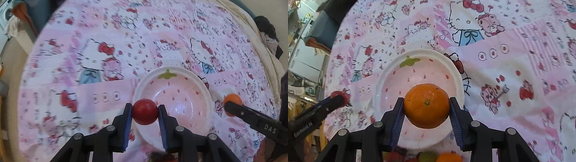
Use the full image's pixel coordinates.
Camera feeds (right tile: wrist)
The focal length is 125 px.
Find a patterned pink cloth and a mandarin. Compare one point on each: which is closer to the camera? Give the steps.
Patterned pink cloth: at (522, 35), depth ≈ 17.2 cm
Mandarin: at (426, 105), depth ≈ 9.9 cm
Depths: 9.9 < 17.2
Closer: mandarin
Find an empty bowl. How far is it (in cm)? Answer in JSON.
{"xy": [457, 76], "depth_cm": 20.9}
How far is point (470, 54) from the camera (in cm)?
21.5
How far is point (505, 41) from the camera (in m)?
0.188
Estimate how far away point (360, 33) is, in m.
0.410
